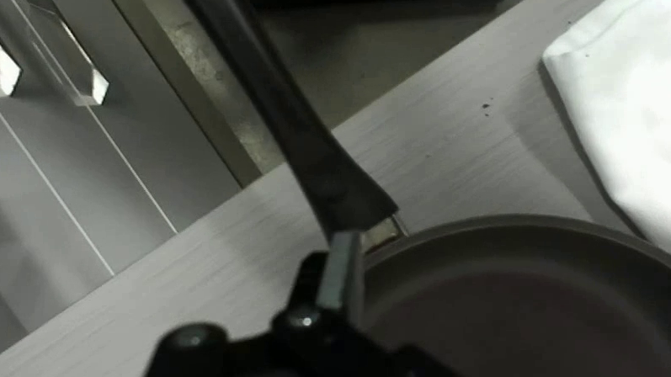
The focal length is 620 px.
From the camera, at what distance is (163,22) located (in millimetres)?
1412

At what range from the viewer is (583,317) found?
374 mm

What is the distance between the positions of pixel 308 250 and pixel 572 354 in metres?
0.182

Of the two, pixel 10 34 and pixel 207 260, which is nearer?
pixel 207 260

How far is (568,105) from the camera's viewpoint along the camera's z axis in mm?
351

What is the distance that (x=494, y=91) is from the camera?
38.3cm

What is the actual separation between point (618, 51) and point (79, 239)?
531 mm

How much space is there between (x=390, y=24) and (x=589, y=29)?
1036mm

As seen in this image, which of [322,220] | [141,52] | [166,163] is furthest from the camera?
[141,52]

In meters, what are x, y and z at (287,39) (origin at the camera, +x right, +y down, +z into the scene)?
(-0.103, -0.332, 1.396)

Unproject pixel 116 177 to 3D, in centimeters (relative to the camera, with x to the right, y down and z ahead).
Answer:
(-27.2, -1.3, 81.8)

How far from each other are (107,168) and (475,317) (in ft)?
1.882

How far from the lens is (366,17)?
1366mm

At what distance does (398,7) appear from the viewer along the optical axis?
1.352 metres

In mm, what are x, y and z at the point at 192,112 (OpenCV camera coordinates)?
(-291, -158, 1324)

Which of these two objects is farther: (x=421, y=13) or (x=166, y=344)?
(x=421, y=13)

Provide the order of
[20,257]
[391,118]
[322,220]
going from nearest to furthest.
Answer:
[322,220] → [391,118] → [20,257]

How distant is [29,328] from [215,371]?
0.434 metres

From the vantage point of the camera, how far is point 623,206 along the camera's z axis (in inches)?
14.09

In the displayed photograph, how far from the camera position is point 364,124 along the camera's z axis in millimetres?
396

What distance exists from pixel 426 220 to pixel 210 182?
79.5 cm

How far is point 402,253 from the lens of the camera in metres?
0.355
